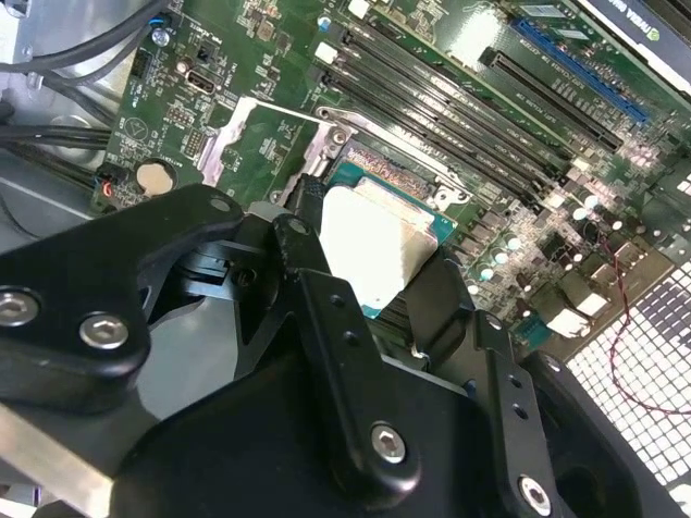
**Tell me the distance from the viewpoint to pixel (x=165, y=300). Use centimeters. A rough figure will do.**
I'd say 10 cm.

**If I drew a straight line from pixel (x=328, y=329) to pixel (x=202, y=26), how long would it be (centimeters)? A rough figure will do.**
About 19 cm.

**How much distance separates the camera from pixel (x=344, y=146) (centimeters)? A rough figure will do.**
It's about 24 cm away.

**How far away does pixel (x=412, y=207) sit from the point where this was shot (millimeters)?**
140 mm or so.

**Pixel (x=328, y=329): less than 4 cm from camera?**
Nope.

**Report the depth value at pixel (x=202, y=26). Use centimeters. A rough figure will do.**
21 cm from the camera.

